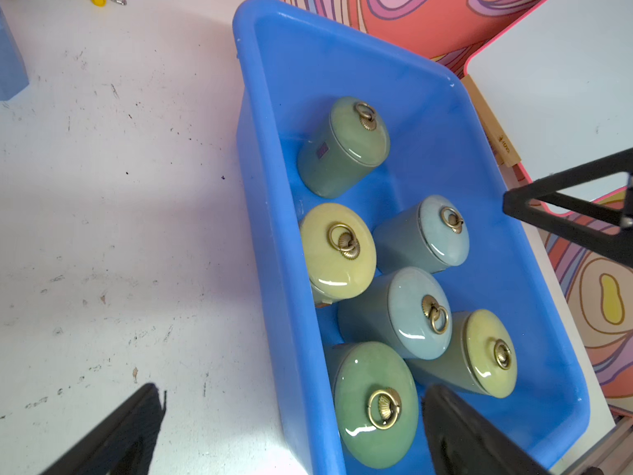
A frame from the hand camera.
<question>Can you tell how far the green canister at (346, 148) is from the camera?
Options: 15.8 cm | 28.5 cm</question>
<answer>28.5 cm</answer>
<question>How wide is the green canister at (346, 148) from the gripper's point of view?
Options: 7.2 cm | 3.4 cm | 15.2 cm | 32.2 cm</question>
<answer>7.2 cm</answer>
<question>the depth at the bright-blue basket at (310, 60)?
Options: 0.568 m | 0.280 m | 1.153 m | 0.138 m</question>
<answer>0.280 m</answer>
